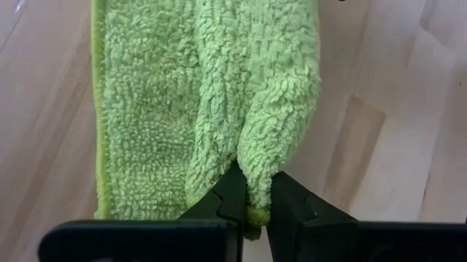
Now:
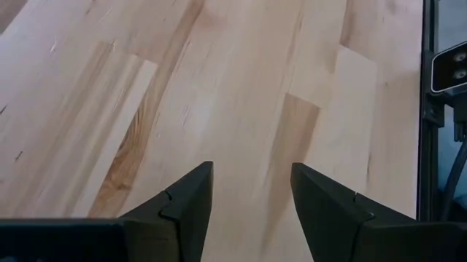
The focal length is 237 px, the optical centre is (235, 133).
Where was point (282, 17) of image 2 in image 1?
out of view
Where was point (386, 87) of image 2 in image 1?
out of view
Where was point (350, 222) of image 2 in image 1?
on the gripper
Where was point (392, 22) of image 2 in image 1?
out of view
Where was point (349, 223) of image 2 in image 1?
on the gripper
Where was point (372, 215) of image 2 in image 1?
on the gripper
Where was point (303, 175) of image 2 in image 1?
on the gripper
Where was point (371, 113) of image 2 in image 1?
out of view
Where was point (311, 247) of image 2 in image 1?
on the gripper
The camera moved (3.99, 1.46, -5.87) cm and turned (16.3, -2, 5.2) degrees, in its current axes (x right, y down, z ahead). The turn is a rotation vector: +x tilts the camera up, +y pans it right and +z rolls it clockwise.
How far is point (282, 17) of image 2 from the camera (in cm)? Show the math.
Match in image 1: out of view, so can't triangulate
Estimated depth ≈ 19.7 cm
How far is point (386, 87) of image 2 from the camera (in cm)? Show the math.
Match in image 1: out of view, so can't triangulate
Estimated depth ≈ 20.9 cm
